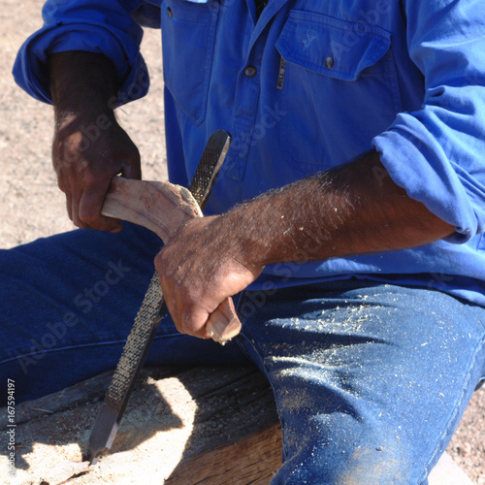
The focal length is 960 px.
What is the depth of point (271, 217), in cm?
83.6
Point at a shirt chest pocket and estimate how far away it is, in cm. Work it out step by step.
Position in the image: (334, 88)
Endpoints: (326, 168), (339, 20)
Apparent size = sqrt((339 - 326)^2 + (168 - 20)^2) = 149 px
Actual size: about 14.1 cm
Distance from the camera = focal length * actual size / apparent size = 960 * 14.1 / 149 = 90.8 cm
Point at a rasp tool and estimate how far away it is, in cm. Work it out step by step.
Position in the image: (152, 293)
Endpoints: (94, 462), (213, 133)
Apparent size = sqrt((213 - 94)^2 + (462 - 133)^2) = 350 px
Actual size: about 34.0 cm
Distance from the camera = focal length * actual size / apparent size = 960 * 34.0 / 350 = 93.3 cm
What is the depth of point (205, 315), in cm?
83.5
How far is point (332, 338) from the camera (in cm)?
92.2
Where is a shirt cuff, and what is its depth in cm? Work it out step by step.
Position in the image: (85, 42)
Endpoints: (17, 54), (145, 63)
Apparent size = sqrt((145 - 17)^2 + (63 - 54)^2) = 128 px
Actual size: about 14.8 cm
Distance from the camera = focal length * actual size / apparent size = 960 * 14.8 / 128 = 111.0 cm
